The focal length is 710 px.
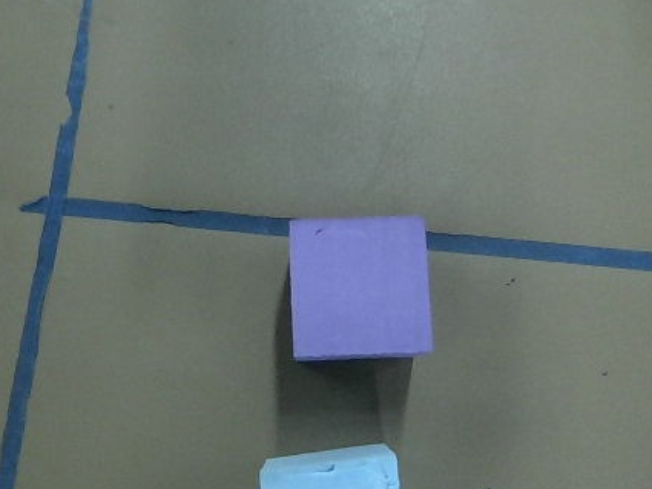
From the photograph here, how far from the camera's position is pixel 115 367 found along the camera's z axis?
0.304 metres

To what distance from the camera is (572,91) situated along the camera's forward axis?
1.076ft

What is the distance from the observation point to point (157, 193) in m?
0.314

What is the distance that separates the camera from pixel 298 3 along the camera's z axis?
32.7cm

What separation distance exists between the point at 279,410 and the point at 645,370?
16.1cm

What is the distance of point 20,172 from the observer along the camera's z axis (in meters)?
0.312

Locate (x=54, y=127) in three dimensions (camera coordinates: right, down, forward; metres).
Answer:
(-0.122, -0.052, 0.315)

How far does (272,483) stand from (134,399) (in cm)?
8.6

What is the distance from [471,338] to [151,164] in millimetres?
161

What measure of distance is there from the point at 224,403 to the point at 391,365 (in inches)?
2.91

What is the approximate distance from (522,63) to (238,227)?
15.1 centimetres

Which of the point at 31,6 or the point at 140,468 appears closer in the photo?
the point at 140,468

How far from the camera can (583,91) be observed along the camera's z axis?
328 millimetres

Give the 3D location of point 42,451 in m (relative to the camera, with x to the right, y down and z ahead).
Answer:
(-0.121, 0.088, 0.300)

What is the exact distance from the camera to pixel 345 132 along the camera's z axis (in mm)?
320

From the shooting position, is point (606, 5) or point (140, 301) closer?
point (140, 301)

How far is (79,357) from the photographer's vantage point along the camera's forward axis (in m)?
0.304

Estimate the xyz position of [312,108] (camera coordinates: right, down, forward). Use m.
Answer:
(-0.006, -0.062, 0.321)

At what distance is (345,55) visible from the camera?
12.81 inches

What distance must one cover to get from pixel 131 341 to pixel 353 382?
9.8 cm

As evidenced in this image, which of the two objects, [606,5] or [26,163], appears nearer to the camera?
[26,163]
